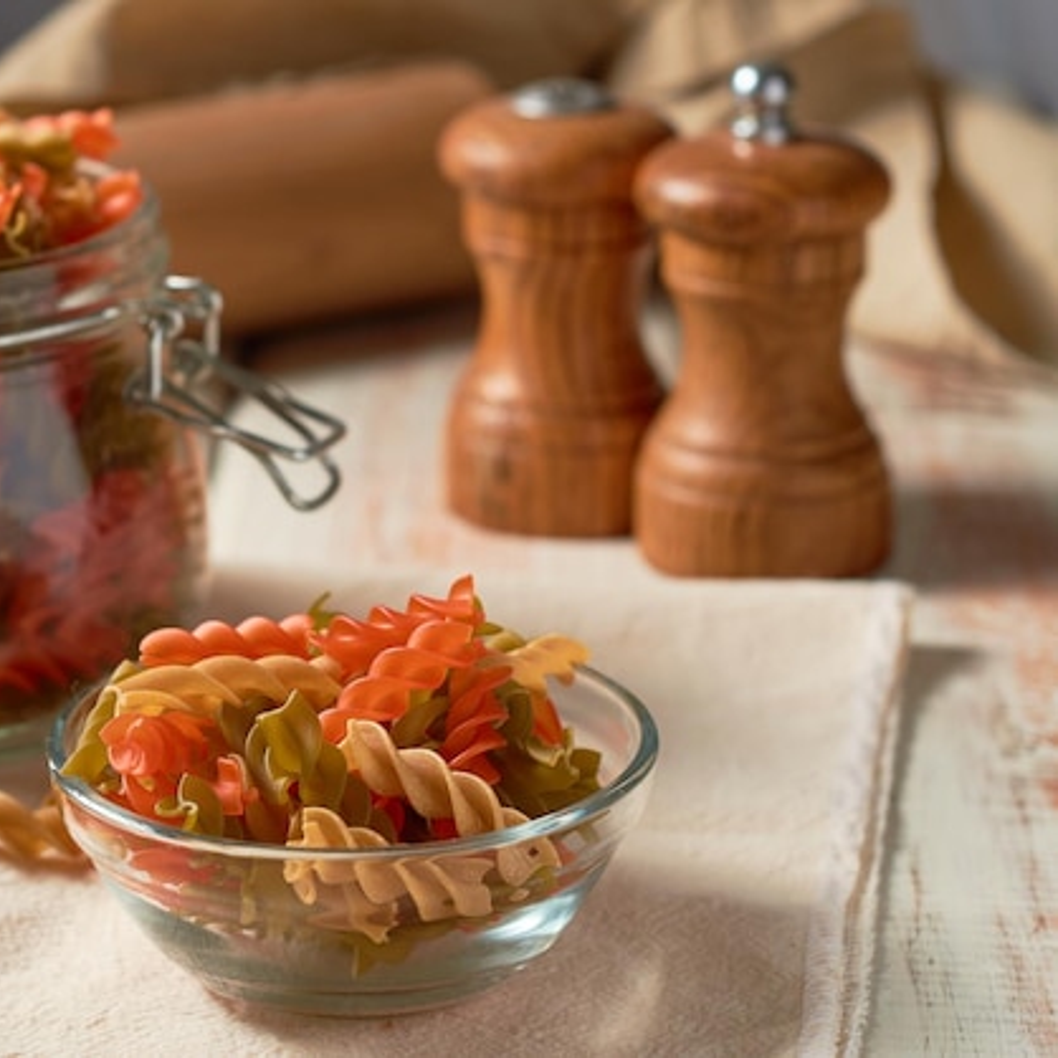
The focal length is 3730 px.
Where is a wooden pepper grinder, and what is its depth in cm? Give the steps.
Location: (763, 350)
Edge pixels: (763, 67), (763, 573)
Size in pixels = 573 - 67 = 506 px
Real size: about 10.8 cm
Depth = focal length * real size / size in pixels = 3730 * 10.8 / 506 = 79.6 cm
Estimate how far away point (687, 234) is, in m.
0.792
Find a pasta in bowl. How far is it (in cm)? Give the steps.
Location: (353, 801)
Edge pixels: (64, 811), (646, 790)
Size in pixels = sqrt((646 - 64)^2 + (811 - 790)^2) = 582 px
Real size: about 9.4 cm
Depth = focal length * real size / size in pixels = 3730 * 9.4 / 582 = 60.2 cm
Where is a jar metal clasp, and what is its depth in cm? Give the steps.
Location: (208, 413)
Edge pixels: (145, 312), (335, 492)
Size in pixels = sqrt((335 - 145)^2 + (492 - 312)^2) = 262 px
Real size: about 5.1 cm
Depth = focal length * real size / size in pixels = 3730 * 5.1 / 262 = 72.6 cm
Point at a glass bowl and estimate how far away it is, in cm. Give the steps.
Location: (368, 892)
Edge pixels: (130, 912), (621, 841)
Size in pixels = sqrt((621 - 130)^2 + (912 - 841)^2) = 496 px
Real size: about 8.0 cm
Depth = focal length * real size / size in pixels = 3730 * 8.0 / 496 = 60.2 cm
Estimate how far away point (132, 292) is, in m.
0.715
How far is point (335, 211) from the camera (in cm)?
99.1
